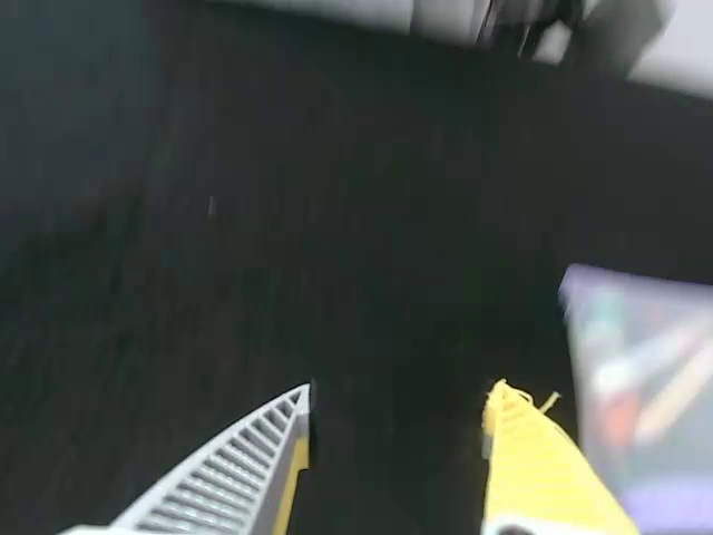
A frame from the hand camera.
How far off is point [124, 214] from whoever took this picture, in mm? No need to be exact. I'd estimate 271 millimeters.
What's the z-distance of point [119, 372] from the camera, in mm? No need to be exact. It's roughly 248 millimeters from the lens.
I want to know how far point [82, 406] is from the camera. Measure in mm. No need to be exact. Estimated at 242 millimeters.
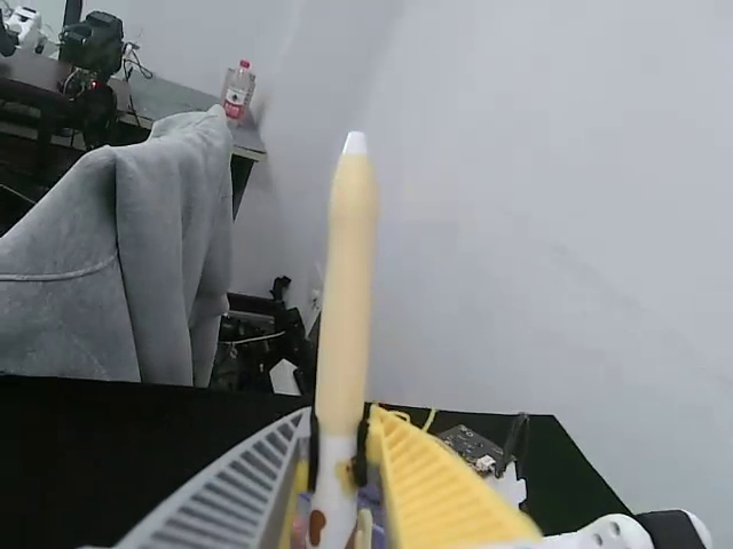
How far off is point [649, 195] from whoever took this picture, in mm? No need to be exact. I'd estimate 761 millimeters.
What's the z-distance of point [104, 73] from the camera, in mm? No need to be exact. It's roughly 1052 millimeters from the lens.
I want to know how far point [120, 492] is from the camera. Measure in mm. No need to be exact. Estimated at 464 millimeters.
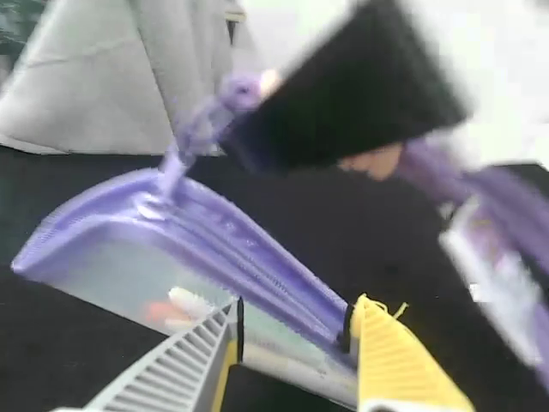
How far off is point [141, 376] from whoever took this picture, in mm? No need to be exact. I'd estimate 85 millimeters.
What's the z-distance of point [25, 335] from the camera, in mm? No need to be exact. It's roughly 277 millimeters from the lens.
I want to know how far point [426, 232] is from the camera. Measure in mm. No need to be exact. Estimated at 448 millimeters.
